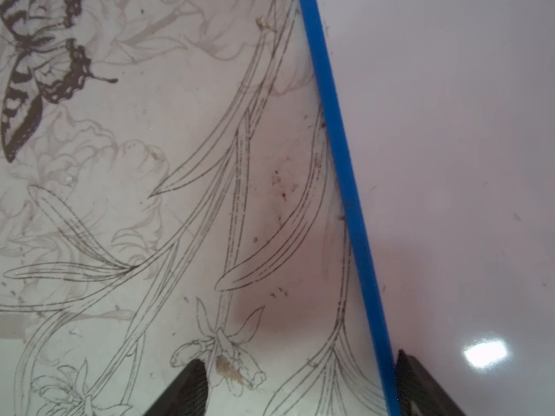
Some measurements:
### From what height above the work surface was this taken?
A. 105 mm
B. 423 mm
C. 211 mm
A.

